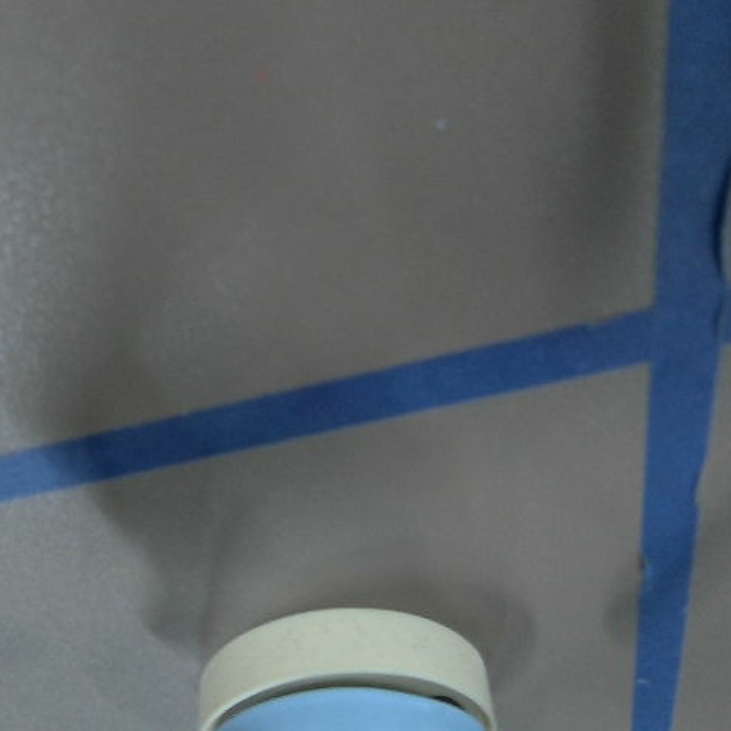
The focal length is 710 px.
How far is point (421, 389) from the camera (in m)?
0.121
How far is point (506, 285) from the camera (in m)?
0.109
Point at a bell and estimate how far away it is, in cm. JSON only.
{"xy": [344, 670], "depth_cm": 13.9}
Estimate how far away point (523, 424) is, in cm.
12.7
